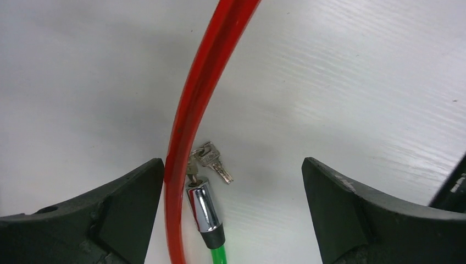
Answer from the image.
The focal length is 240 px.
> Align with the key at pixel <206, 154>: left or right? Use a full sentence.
The side of the gripper that the key at pixel <206, 154> is on is the left.
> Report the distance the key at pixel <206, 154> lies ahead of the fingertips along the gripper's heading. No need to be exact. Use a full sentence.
Projected onto the approach axis, the distance from the fingertips to the key at pixel <206, 154> comes to 0.03 m.
